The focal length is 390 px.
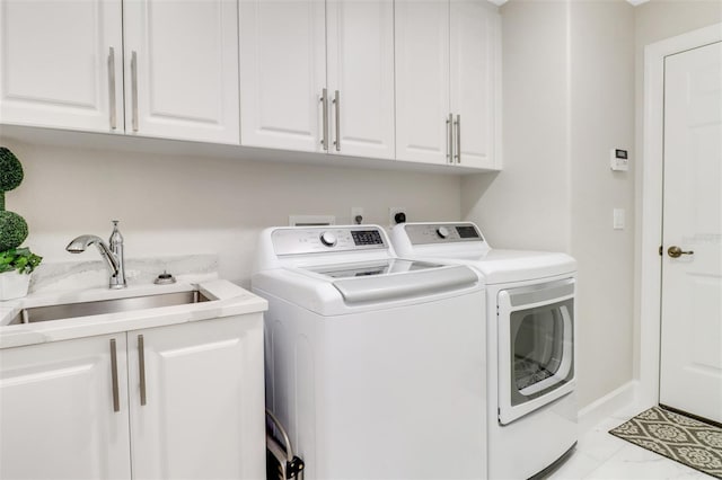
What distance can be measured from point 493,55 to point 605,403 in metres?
2.05

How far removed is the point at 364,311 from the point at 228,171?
3.35ft

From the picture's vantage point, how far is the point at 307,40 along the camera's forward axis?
1.56 m

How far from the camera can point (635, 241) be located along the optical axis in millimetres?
2357

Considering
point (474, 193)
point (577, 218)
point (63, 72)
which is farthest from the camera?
point (474, 193)

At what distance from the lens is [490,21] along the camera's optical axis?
217 centimetres

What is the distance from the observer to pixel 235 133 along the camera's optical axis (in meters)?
1.43

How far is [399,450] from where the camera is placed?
4.03 feet

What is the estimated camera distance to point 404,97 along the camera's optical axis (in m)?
1.84

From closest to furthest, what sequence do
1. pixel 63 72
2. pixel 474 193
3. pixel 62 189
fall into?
pixel 63 72 → pixel 62 189 → pixel 474 193

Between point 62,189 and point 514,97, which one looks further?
point 514,97

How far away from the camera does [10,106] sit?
109 cm

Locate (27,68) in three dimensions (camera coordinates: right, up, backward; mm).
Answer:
(-944, 487, -1107)

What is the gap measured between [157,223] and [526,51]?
6.68 feet

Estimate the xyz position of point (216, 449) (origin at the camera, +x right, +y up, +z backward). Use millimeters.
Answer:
(-428, -619, -1155)

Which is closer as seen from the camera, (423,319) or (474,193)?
(423,319)

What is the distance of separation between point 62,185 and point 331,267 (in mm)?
1043

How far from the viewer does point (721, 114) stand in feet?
6.69

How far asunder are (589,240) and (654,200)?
602mm

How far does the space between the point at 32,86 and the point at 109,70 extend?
21 centimetres

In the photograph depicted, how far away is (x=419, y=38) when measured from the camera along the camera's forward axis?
73.9 inches

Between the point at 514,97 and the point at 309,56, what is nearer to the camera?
the point at 309,56

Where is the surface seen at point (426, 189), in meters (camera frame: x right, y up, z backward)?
(0.41, 0.31, -2.42)
